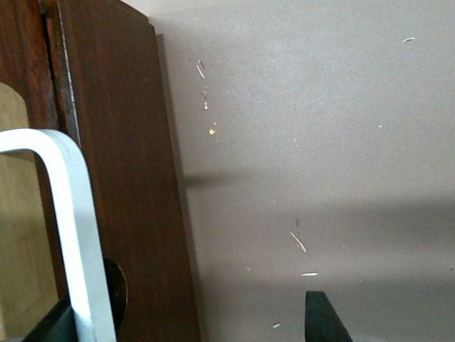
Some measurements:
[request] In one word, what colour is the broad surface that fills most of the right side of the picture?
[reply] Grey
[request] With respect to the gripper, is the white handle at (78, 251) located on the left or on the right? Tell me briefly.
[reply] The answer is left.
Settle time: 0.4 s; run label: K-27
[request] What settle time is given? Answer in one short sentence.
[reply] The settle time is 0.4 s.
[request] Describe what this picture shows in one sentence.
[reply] A dark brown wooden object and a white bar are on the left, beside a surface scattered with small bits of debris.
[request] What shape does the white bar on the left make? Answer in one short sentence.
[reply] It bends round a rounded corner, like an upside-down L.
